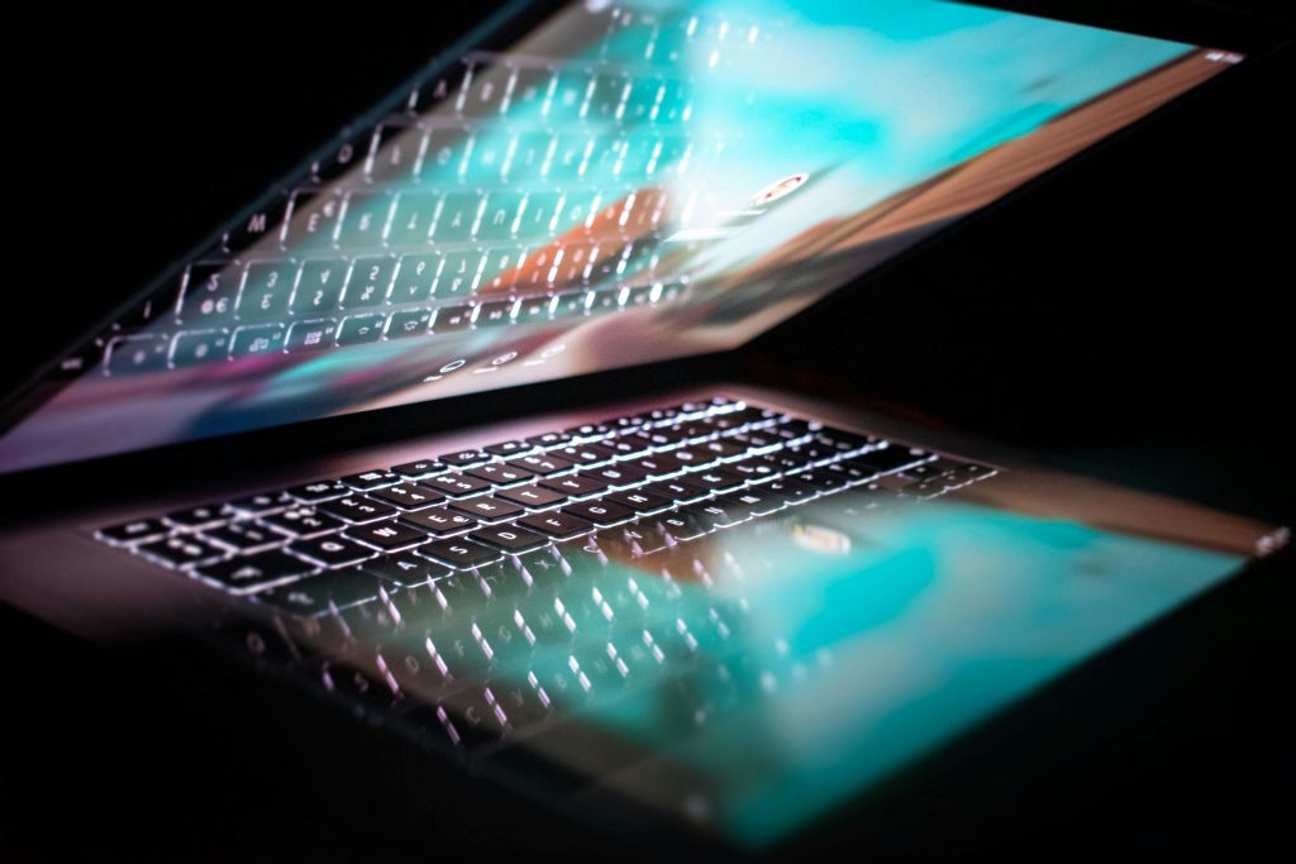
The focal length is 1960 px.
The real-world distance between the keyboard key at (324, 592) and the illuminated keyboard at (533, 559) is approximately 56 millimetres.
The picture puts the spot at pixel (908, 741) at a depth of 392 millimetres.
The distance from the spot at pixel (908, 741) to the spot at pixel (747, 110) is 177 millimetres.
